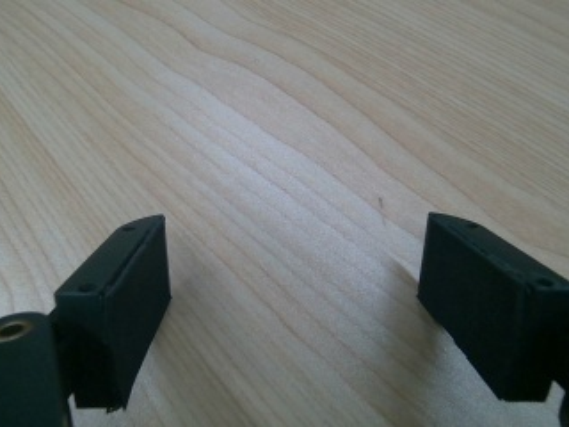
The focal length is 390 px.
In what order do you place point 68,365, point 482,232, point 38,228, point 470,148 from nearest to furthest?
1. point 68,365
2. point 482,232
3. point 38,228
4. point 470,148

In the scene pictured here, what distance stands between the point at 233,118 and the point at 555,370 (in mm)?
112

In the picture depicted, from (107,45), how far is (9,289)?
10.3 centimetres

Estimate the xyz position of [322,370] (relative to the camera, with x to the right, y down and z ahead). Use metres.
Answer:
(0.009, 0.039, 0.096)

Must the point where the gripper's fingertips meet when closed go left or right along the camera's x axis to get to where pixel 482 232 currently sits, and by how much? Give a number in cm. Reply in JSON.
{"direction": "right", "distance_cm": 3.8}

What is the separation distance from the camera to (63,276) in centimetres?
10.4

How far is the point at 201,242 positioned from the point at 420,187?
0.231ft

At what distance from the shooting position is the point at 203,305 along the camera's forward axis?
10.3 centimetres

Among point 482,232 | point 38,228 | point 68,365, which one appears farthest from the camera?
point 38,228

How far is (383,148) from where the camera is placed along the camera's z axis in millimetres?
132

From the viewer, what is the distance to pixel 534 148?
5.34 inches

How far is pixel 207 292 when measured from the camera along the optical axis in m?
0.104

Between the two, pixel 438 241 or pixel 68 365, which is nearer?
pixel 68 365

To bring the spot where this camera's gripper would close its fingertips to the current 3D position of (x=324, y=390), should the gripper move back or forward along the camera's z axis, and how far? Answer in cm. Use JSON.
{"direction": "back", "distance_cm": 1.9}

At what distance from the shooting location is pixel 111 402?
2.48 inches

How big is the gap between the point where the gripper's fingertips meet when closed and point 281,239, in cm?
0.4

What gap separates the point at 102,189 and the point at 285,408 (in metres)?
0.083

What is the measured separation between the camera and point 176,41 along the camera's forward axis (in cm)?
15.6

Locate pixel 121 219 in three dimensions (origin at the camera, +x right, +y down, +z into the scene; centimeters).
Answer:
(-4.9, 0.2, 11.4)

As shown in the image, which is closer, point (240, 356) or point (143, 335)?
point (143, 335)

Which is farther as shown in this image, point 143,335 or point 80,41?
point 80,41

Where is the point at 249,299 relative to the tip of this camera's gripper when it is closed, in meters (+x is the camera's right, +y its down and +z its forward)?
(-0.012, 0.017, -0.009)

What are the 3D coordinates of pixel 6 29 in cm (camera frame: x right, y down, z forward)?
(-11.7, -7.8, 15.5)

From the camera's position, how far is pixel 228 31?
0.525 ft

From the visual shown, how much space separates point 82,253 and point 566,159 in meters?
0.157

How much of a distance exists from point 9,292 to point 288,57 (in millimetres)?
125

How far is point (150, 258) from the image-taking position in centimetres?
7.7
